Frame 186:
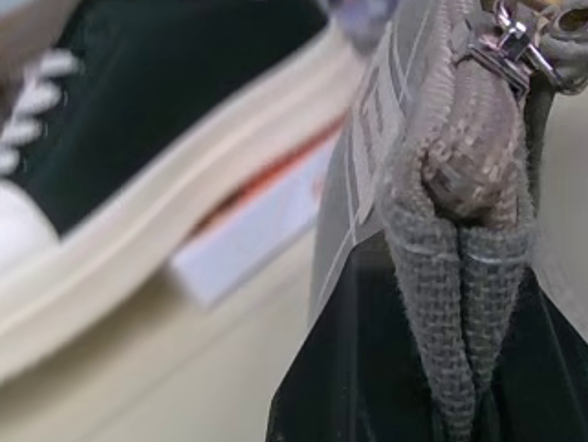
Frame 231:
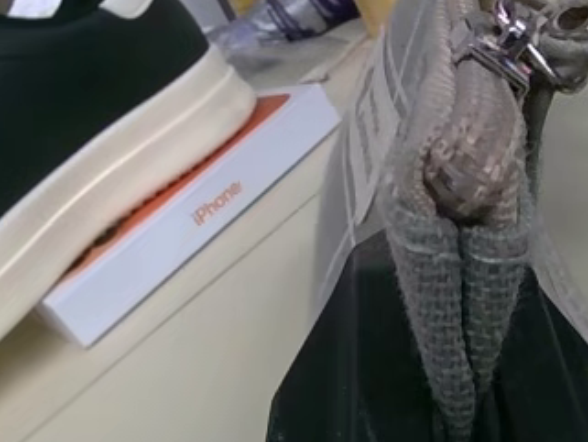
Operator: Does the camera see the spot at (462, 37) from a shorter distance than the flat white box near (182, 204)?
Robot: yes
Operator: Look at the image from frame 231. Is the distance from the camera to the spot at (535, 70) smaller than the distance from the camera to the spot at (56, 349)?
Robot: yes
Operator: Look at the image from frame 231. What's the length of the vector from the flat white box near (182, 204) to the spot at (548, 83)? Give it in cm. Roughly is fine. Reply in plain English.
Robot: Around 28 centimetres.
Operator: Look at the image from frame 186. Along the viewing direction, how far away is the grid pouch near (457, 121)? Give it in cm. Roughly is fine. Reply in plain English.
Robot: Roughly 6 centimetres from the viewpoint.
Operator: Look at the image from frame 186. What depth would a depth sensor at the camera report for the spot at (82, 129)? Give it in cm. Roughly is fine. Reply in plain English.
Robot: 31 centimetres, roughly.
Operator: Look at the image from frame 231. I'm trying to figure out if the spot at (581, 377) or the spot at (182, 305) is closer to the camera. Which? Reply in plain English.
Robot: The spot at (581, 377).
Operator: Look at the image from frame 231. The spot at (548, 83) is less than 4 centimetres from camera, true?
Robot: no
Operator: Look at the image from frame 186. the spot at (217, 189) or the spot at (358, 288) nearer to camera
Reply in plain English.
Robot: The closer one is the spot at (358, 288).
